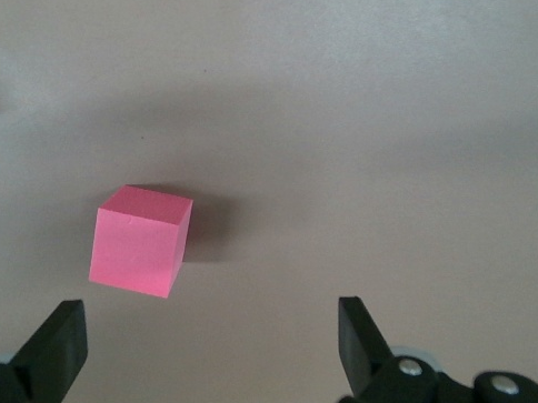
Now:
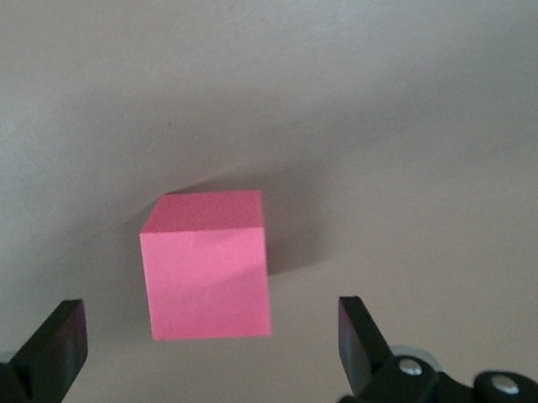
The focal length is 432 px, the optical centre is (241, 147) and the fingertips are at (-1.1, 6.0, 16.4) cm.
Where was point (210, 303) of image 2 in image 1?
[132, 266]
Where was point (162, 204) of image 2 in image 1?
[121, 192]
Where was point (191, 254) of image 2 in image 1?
[128, 231]
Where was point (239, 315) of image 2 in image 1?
[149, 279]
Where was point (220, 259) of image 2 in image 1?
[146, 238]
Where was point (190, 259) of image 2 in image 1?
[126, 233]
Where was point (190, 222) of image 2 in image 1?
[133, 209]
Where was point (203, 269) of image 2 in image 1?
[133, 242]
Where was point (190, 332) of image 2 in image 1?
[114, 282]
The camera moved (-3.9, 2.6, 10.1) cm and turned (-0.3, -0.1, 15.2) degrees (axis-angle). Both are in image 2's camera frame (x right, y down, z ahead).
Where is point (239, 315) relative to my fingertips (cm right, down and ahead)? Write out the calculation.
In image 1: (149, 279)
Lens distortion: small
Corrected for the turn = (149, 279) rotated by (0.3, 0.1, -15.2) degrees = (187, 296)
Shift in x = 187 − 239 = -52 px
Pixels from centre = 187 − 241 = -54 px
Depth = (focal length × move right − pixels from centre × move ahead) / shift = (432 × (-3.9) − (-54) × 10.1) / (-52) = (-1684.8 − (-545.4)) / (-52) = -1139.4 / (-52) = 21.9 cm
Right of the camera = (x − centre x) × depth / focal length = (239 − 241) × 21.9 / 432 = -0.1 cm
Down from the camera = (y − centre y) × depth / focal length = (315 − 147) × 21.9 / 432 = 8.5 cm
Offset = (right, down, depth) − fingertips = (-0.1, 8.5, 21.9) − (-1.1, 6.0, 16.4) = (1.0, 2.5, 5.5) cm
Between the fingers? no
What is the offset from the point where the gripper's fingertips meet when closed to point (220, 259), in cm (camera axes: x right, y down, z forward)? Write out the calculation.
In image 1: (146, 238)
Lens distortion: small
Corrected for the turn = (146, 238) rotated by (0.3, 0.1, -15.2) degrees = (174, 257)
Shift in x = 174 − 220 = -46 px
Pixels from centre = 174 − 241 = -67 px
Depth = (focal length × move right − pixels from centre × move ahead) / shift = (432 × (-3.9) − (-67) × 10.1) / (-46) = (-1684.8 − (-676.7)) / (-46) = -1008.1 / (-46) = 21.9 cm
Right of the camera = (x − centre x) × depth / focal length = (220 − 241) × 21.9 / 432 = -1.1 cm
Down from the camera = (y − centre y) × depth / focal length = (259 − 147) × 21.9 / 432 = 5.7 cm
Offset = (right, down, depth) − fingertips = (-1.1, 5.7, 21.9) − (-1.1, 6.0, 16.4) = (0.0, -0.3, 5.5) cm
Between the fingers? no
